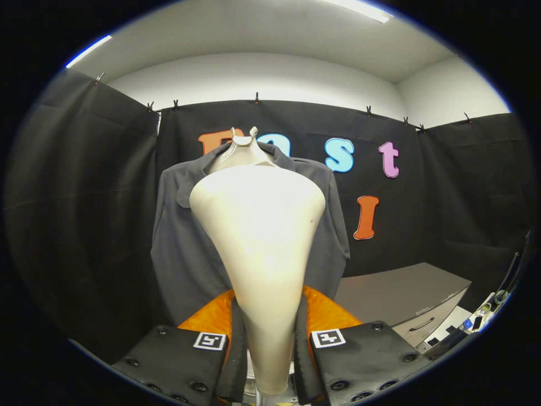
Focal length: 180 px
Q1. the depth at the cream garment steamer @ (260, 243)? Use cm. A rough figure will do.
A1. Its depth is about 10 centimetres.

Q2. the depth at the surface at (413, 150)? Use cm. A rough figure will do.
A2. Its depth is about 109 centimetres.

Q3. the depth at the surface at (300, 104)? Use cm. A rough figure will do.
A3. Its depth is about 105 centimetres.

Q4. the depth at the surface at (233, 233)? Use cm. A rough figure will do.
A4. Its depth is about 10 centimetres.

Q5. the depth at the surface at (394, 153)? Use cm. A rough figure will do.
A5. Its depth is about 109 centimetres.

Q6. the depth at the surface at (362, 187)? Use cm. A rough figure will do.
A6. Its depth is about 108 centimetres.

